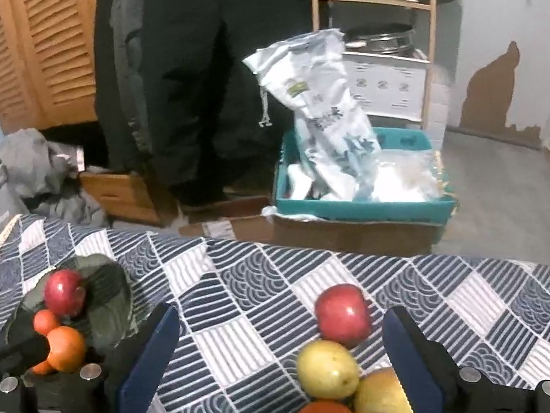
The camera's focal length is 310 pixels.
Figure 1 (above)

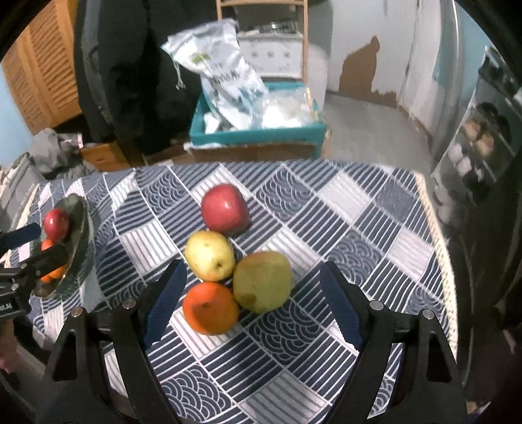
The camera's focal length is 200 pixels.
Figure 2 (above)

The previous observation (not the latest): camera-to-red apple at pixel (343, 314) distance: 0.318 metres
